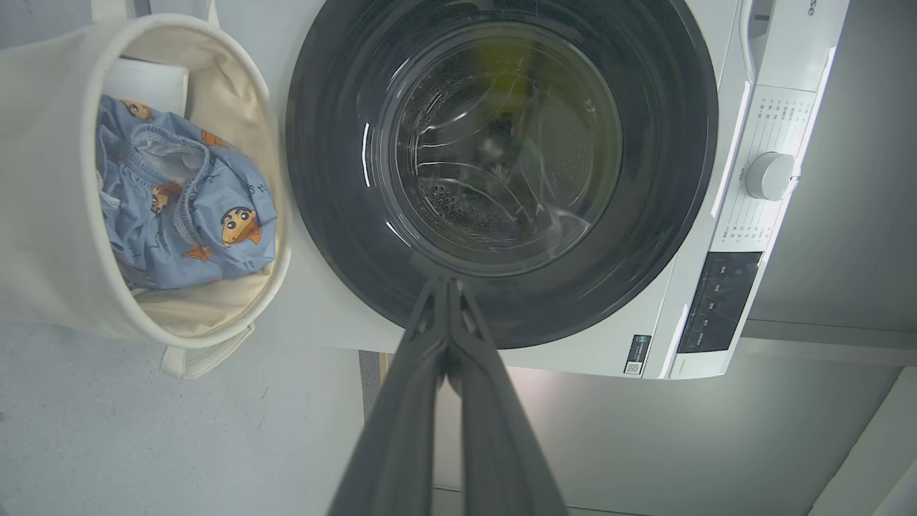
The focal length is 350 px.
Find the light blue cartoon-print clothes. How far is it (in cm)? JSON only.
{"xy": [185, 201], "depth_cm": 32.0}
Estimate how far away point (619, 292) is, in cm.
43.3
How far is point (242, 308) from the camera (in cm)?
40.6
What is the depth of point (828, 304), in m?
1.266
